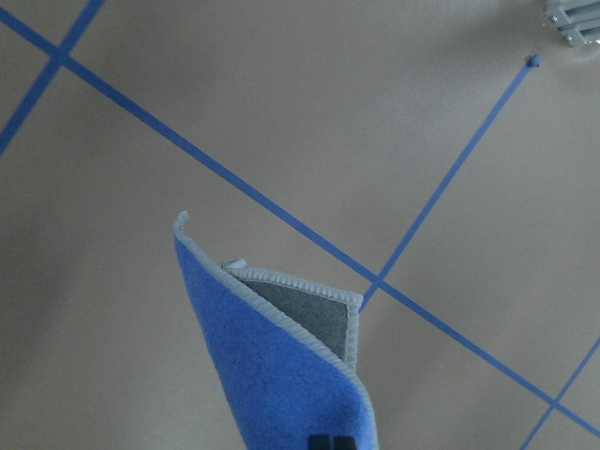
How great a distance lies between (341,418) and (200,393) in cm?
38.5

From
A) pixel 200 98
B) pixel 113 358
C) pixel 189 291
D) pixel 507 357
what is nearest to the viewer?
pixel 189 291

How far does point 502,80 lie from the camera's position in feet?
1.708

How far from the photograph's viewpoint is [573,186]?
1.938ft

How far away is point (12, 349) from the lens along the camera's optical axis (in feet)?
1.395

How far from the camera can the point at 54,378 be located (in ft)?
1.454

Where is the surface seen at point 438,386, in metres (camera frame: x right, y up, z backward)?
(0.189, -0.219, -0.599)

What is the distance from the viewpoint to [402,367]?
0.572 metres

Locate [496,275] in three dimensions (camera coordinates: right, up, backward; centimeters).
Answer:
(26.3, -6.4, -58.5)

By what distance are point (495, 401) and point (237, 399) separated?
59.0 centimetres

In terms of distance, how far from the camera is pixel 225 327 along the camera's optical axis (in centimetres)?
17.0

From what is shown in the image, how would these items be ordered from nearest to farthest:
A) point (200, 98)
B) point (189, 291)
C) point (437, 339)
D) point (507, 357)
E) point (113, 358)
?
point (189, 291), point (200, 98), point (113, 358), point (437, 339), point (507, 357)

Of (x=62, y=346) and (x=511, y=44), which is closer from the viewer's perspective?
(x=62, y=346)

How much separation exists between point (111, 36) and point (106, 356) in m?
0.315

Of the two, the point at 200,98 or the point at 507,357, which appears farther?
the point at 507,357

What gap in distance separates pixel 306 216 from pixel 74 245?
0.235 m

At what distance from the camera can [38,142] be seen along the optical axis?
15.46 inches

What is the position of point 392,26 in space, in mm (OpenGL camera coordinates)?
(98, 215, -466)

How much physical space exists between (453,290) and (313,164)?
256mm

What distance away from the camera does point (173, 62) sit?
41.1 cm

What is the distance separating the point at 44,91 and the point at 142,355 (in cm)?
27.6

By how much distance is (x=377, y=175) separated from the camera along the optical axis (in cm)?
50.0
